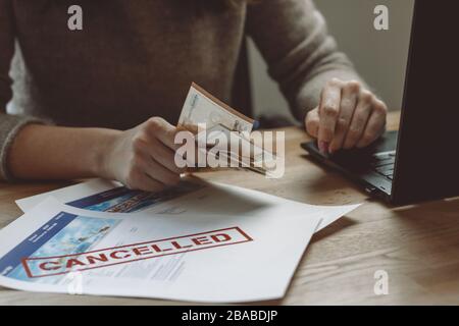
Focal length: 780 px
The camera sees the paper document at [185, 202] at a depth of 0.723 metres.
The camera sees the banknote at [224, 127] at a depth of 0.697 metres.
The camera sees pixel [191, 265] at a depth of 0.607 metres.
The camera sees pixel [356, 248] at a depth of 0.636 metres.
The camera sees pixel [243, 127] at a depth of 0.700 metres.
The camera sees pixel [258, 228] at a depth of 0.659 metres.
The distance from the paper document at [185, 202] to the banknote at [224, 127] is 0.081 metres.
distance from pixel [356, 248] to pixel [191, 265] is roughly 0.136 metres
